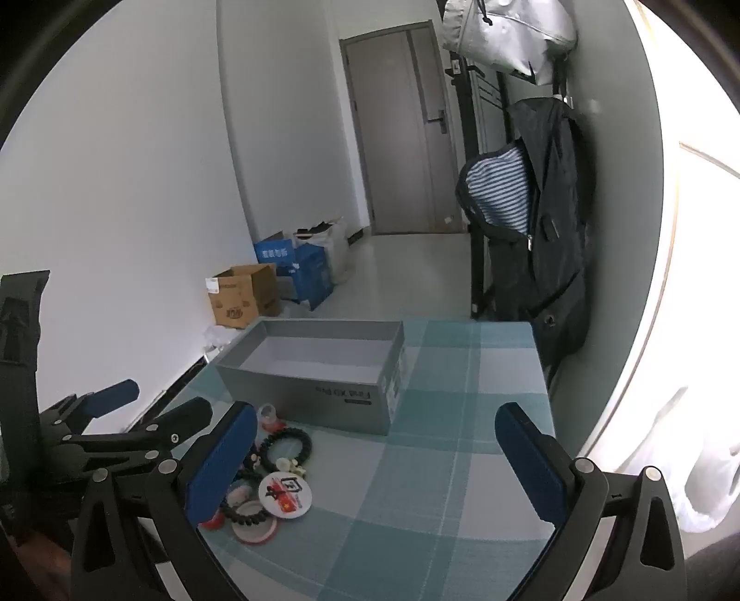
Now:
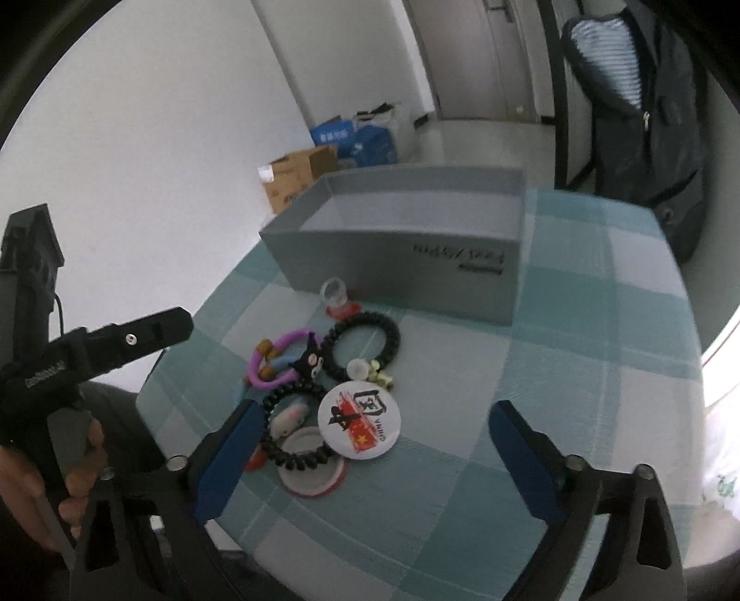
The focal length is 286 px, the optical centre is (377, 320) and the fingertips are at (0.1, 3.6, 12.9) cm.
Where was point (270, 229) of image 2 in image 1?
[221, 363]
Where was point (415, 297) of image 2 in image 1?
[322, 418]
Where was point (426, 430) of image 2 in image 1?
[328, 501]
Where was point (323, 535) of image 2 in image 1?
[265, 567]
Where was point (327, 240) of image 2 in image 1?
[260, 377]
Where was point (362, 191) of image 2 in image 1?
[287, 335]
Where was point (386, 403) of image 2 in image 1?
[302, 485]
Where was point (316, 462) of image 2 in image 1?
[258, 520]
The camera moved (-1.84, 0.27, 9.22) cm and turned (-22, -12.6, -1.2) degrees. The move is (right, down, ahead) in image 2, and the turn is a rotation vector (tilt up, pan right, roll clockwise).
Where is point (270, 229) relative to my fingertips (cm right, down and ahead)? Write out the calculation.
Match in image 1: (221, 363)
Lens distortion: too large to triangulate
Depth by eye: about 20.5 cm
Right of the camera: about -8.4 cm
Down from the camera: about -7.2 cm
Offset = (right, down, depth) - fingertips = (-8.4, -7.2, 20.5) - (0.1, 3.6, 12.9) = (-8.5, -10.8, 7.6) cm
Between the fingers? no
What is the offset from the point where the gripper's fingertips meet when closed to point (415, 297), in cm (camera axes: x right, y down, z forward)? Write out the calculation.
Match in image 1: (322, 418)
Lens distortion: too large to triangulate
Depth by eye: about 17.9 cm
Right of the camera = (x - centre x) * depth / focal length = (415 - 377) * 17.9 / 286 = 2.4 cm
Down from the camera = (y - centre y) * depth / focal length = (297 - 320) * 17.9 / 286 = -1.4 cm
Offset = (right, down, depth) - fingertips = (2.4, -1.4, 17.9) - (0.1, 3.6, 12.9) = (2.3, -5.0, 5.0) cm
Between the fingers? no
